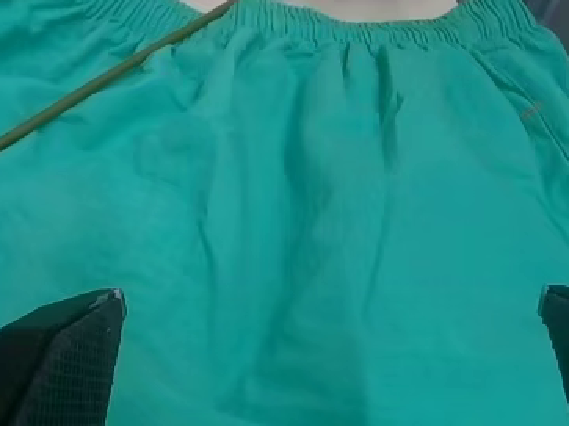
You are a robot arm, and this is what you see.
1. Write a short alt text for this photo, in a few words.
Teal-green shorts between dark gripper fingers
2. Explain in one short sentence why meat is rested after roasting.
Resting lets the juices redistribute so the meat stays moist when cut.
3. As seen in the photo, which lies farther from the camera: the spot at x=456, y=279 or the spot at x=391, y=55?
the spot at x=391, y=55
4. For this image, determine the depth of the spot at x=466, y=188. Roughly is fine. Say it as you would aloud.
two hundred twenty-three millimetres
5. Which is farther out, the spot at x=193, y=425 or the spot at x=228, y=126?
the spot at x=228, y=126
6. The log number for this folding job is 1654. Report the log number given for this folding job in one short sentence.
The log number for this folding job is 1654.
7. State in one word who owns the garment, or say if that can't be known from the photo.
Unknown
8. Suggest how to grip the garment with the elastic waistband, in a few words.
Pinch the gathered waistband gently
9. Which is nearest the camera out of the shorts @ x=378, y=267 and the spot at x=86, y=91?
the shorts @ x=378, y=267
